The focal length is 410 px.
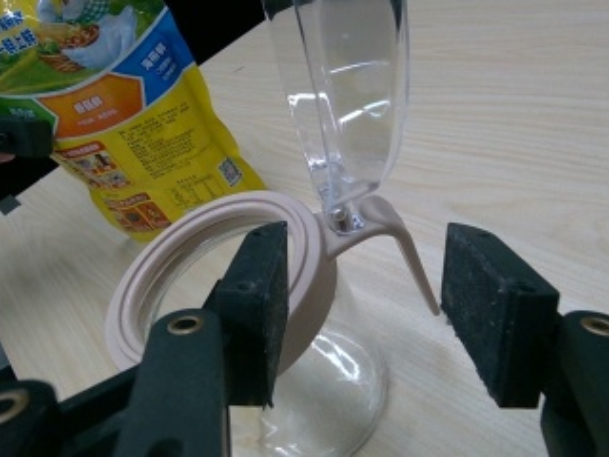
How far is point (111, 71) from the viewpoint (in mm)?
240

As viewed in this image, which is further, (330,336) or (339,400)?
(330,336)

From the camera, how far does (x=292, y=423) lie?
0.191 m

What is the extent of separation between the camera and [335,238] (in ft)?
0.437

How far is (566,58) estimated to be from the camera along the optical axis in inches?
12.19

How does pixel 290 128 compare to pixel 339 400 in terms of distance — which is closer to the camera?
pixel 339 400

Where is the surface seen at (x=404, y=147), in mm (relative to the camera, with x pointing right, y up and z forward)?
(75, 60, 305)

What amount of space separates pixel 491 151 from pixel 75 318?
0.317 meters

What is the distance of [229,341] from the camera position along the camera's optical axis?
7.3 cm

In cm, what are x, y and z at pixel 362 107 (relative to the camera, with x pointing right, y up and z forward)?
(1.7, 3.5, 11.8)

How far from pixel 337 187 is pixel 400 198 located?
0.155 m

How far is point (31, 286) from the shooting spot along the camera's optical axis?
364 mm

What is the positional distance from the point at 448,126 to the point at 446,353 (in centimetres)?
18.4

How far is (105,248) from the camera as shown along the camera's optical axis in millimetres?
362

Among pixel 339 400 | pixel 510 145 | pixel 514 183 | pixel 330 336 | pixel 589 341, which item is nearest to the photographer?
pixel 589 341

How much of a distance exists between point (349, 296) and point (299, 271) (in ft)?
0.358

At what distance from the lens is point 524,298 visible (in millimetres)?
68

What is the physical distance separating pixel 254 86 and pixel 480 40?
25.3 centimetres

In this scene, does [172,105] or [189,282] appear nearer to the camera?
[172,105]

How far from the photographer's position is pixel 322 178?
127mm

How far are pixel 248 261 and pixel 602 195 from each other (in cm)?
21.6

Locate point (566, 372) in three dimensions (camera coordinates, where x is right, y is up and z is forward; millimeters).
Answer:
(41, -22, 62)

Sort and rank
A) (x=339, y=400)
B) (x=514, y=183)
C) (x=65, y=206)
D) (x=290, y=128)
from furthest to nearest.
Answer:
(x=65, y=206), (x=290, y=128), (x=514, y=183), (x=339, y=400)
